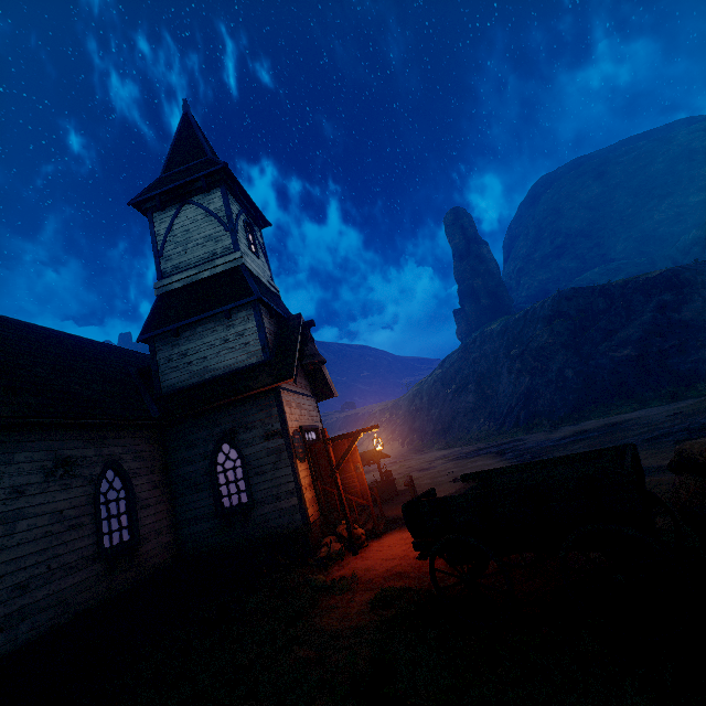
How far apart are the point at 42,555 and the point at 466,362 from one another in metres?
50.6

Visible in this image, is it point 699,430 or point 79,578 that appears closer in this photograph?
point 79,578

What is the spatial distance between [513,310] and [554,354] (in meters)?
34.6

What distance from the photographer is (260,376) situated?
33.9ft

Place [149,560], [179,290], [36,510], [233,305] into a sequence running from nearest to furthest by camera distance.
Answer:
[36,510] < [149,560] < [233,305] < [179,290]

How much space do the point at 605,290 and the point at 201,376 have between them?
38960mm

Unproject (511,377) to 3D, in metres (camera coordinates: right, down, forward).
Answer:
(17.35, 2.72, 38.69)

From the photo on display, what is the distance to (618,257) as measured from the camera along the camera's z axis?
7812 centimetres

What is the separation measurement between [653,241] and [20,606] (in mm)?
99260

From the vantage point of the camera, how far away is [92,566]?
25.4 ft

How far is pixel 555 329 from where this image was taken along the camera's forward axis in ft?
118

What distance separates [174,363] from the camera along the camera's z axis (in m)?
11.6

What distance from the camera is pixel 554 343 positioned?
35.1 metres

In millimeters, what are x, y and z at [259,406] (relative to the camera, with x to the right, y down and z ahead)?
(-2820, 1619, 10680)

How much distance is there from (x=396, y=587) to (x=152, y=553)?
688 cm

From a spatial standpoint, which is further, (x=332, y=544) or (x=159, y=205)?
(x=159, y=205)

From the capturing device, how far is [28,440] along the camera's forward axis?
23.9ft

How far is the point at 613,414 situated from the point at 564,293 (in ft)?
70.2

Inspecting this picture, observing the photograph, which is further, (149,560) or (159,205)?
(159,205)

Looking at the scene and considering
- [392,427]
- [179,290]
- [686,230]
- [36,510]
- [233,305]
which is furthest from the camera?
[686,230]

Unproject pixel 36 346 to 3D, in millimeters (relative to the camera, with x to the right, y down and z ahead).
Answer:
(-9939, -191, 11102)

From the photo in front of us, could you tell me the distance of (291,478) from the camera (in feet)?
33.0

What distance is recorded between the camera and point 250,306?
37.7 ft
